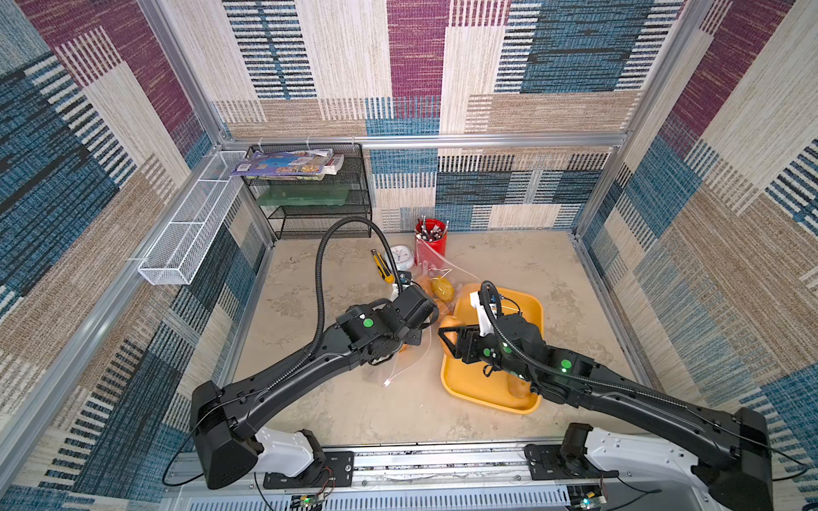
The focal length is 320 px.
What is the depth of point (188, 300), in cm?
82.1
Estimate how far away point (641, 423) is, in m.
0.468
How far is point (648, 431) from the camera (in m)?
0.473
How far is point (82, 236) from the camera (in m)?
0.555
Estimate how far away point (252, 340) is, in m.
0.965
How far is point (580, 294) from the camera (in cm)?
106.0
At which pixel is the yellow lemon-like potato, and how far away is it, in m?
(443, 289), 0.959 m
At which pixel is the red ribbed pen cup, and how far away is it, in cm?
(430, 234), 101.3 cm
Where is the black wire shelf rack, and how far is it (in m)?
(310, 190), 1.058 m
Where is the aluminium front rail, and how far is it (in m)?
(473, 477), 0.742 m
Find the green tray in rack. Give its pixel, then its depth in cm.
(306, 195), 98.3 cm
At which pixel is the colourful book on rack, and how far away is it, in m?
(303, 164), 0.832 m
